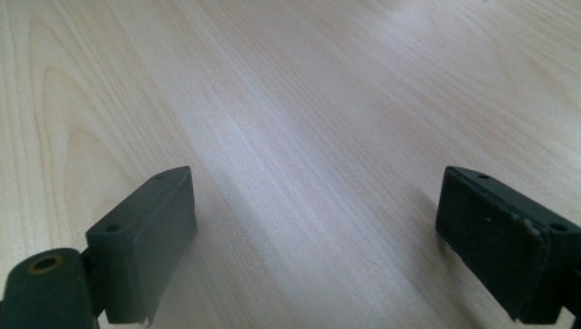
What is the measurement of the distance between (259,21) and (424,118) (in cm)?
9.5

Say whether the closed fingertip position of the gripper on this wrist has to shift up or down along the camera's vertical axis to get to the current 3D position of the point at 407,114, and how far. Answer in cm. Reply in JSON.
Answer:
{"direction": "up", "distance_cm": 2.7}

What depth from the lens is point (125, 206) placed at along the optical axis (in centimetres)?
6.8

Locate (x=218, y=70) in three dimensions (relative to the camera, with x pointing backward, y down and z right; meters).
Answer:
(-0.137, -0.043, -0.033)

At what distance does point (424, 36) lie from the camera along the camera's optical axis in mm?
147

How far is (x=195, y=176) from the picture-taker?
0.11 metres

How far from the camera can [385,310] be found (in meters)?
0.09

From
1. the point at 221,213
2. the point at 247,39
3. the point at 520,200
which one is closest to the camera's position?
the point at 520,200

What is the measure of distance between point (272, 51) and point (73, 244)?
0.369 ft

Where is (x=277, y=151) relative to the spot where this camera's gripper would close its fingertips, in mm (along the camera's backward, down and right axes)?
(-4, -12, -14)

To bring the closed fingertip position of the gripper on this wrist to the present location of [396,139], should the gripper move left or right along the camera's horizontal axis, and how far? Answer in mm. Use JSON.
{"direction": "right", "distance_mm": 34}

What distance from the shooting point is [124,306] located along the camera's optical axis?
62 mm

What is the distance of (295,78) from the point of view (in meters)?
0.14

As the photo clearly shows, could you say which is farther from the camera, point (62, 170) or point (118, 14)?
point (118, 14)

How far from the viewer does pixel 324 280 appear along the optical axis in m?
0.09

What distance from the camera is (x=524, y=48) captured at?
14.2cm

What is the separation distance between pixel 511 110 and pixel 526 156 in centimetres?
2.3

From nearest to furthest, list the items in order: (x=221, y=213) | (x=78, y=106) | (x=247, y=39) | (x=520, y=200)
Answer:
(x=520, y=200)
(x=221, y=213)
(x=78, y=106)
(x=247, y=39)

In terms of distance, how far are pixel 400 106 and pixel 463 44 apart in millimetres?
53

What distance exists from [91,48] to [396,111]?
148mm

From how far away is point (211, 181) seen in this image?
111 mm

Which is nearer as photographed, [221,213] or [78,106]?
[221,213]

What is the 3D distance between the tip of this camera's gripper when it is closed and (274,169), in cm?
1.5

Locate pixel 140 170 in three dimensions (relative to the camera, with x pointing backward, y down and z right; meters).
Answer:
(-0.113, 0.002, -0.057)

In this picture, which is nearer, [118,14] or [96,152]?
[96,152]

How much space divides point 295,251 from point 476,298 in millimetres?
57

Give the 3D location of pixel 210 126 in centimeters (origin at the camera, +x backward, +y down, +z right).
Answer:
(-12.2, -1.5, -3.3)
